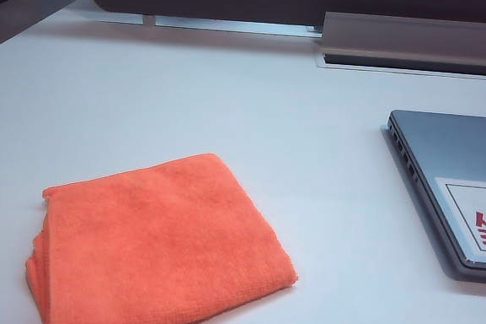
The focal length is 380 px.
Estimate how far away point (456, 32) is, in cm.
64.3
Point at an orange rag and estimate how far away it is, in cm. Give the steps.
Location: (157, 252)
Opposite edges: (28, 285), (261, 214)
Apparent span = √((261 − 28)² + (285 − 214)²) = 244 px
Actual span ≈ 16.5 cm
Distance from the camera = focal length × actual span / apparent span = 380 × 16.5 / 244 = 25.7 cm
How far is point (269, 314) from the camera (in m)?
0.240
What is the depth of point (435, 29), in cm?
64.4
